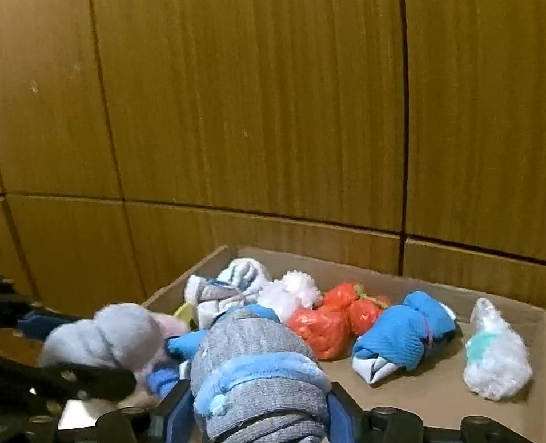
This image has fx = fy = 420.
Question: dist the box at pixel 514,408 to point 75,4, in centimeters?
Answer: They're about 56.5 centimeters apart.

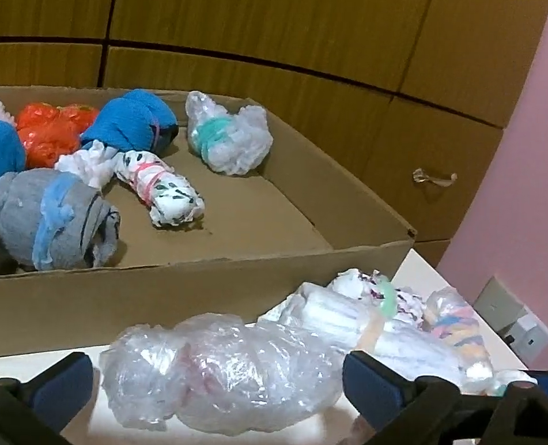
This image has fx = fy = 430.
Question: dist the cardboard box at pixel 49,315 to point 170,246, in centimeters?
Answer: They're about 9.4 centimeters apart.

